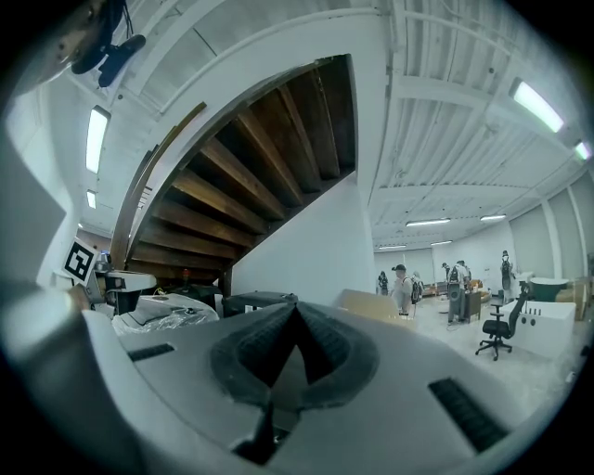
How much farther than pixel (167, 220) is pixel (405, 186) from the camera? Tell me briefly.
Answer: The gap is 109.2 centimetres.
Depth ordering question: pixel (411, 198) in front of pixel (381, 137) relative to the camera? Return a boolean.
Answer: false
Is pixel (250, 175) less than 240 centimetres out from the lens? Return a boolean.
Answer: true
Pixel (280, 175) — depth? Tell me briefly.
Answer: Pixel (280, 175) sits about 110.1 centimetres away.
Along the viewing direction, how far away is pixel (355, 116)? Tell me briefly.
Answer: The depth is 83.9 centimetres.
So how far is pixel (405, 186) from pixel (355, 116)? Tell me briefly.
Answer: It comes to 167.6 centimetres.
